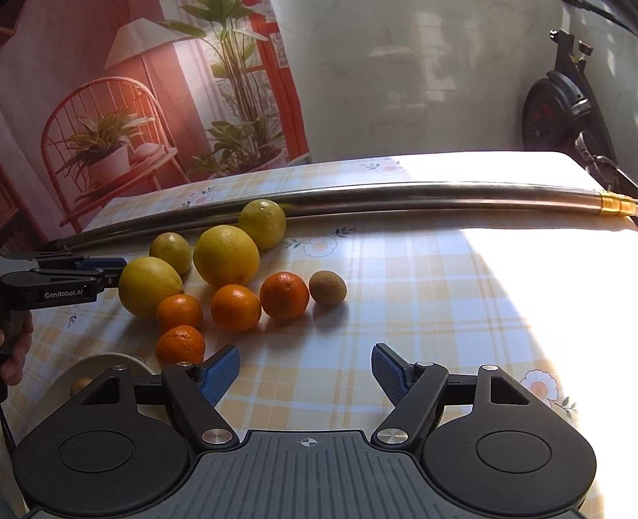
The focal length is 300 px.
Would the kiwi located at column 326, row 287 make it through a 1 cm-wide passage? Answer yes or no. -> no
The large yellow citrus located at column 224, row 253 from the kiwi located at column 326, row 287, distance? No need to be exact. -> Just about 8 cm.
What depth does the camera see the kiwi located at column 326, row 287 at? No need to be exact. -> 21 cm.
